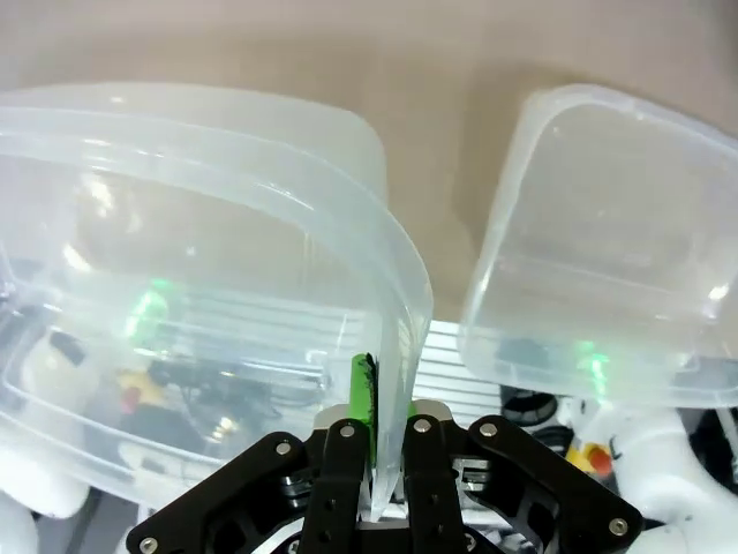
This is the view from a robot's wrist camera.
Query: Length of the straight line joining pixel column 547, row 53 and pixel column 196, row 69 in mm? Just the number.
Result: 254
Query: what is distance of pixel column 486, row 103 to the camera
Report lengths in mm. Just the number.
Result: 265
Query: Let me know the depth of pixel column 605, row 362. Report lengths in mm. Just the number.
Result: 394
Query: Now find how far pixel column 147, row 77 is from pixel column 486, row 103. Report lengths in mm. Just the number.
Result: 264
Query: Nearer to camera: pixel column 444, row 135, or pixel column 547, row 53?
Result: pixel column 547, row 53
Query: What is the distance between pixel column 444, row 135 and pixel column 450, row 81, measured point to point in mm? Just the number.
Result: 40
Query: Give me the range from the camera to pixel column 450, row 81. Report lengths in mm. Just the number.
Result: 260
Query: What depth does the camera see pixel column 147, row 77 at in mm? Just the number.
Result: 276
